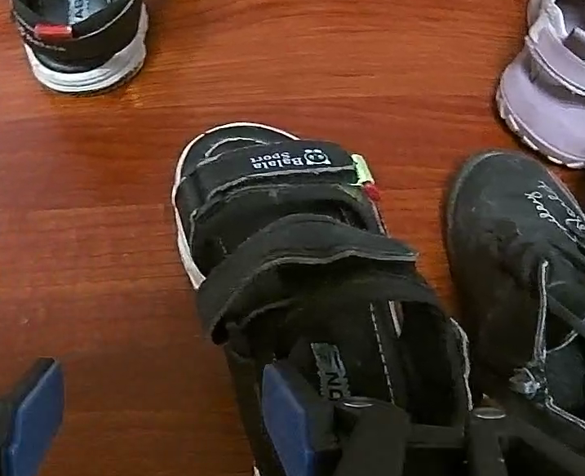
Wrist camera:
Operator: Need depth of the point at [205, 147] from the camera. Tell me briefly.
Robot: Depth: 28.2 cm.
Operator: Tell me the distance from the viewpoint to the black sandal at [303, 268]. Tell me briefly.
Robot: Maybe 18.8 cm.
Operator: Under 10 cm from the camera, the point at [486, 247]? Answer yes or no.
Robot: No
Operator: the point at [186, 358] further from lens than the point at [400, 301]
Answer yes or no.
Robot: Yes
Operator: what depth is the point at [338, 199] at
Tell me briefly.
Robot: That's 23.8 cm.
Operator: What depth does the camera see the point at [153, 162] at? Tell me briefly.
Robot: About 30.4 cm from the camera.
Operator: From where this photo was taken, how far away is the point at [289, 296]? Tell me briefly.
Robot: Estimated at 18.8 cm.
